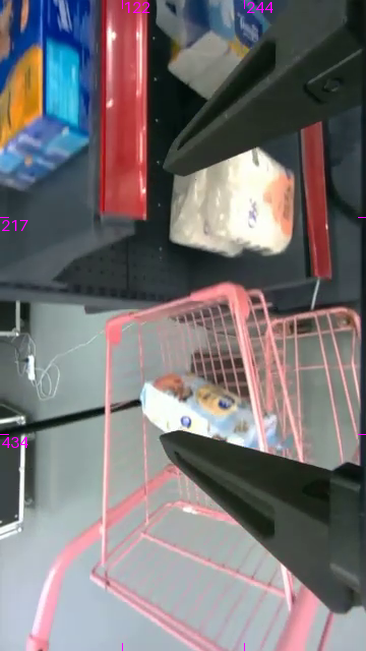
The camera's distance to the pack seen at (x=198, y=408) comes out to 54.2cm.
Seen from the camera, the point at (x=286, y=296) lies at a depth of 100.1cm.
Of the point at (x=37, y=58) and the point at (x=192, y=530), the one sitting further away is the point at (x=192, y=530).
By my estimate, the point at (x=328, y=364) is 99.3cm from the camera.
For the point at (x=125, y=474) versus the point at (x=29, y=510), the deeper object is the point at (x=29, y=510).
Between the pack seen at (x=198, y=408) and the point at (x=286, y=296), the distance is 57.9cm.
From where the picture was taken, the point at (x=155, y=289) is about 71.3cm away.
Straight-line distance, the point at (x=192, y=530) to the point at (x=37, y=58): 161.8cm.
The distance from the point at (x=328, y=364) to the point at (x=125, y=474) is 122.3cm.
